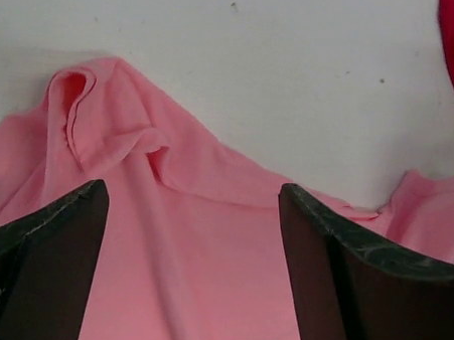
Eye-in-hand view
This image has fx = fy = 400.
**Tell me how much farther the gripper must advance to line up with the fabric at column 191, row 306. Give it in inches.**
1.1 in.

